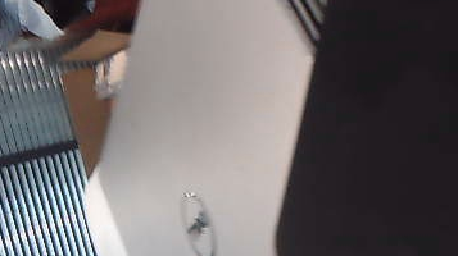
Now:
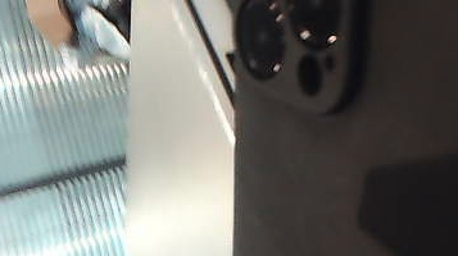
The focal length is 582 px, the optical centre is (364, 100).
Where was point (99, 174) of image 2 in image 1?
[14, 165]
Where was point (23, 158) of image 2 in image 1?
out of view
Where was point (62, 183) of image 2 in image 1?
out of view
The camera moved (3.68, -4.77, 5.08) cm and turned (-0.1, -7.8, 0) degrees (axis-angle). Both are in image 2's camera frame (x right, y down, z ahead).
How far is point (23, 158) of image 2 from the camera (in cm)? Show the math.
Match in image 1: out of view, so can't triangulate
Depth ≈ 207.9 cm
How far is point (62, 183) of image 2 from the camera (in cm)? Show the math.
Match in image 1: out of view, so can't triangulate
Depth ≈ 211.0 cm
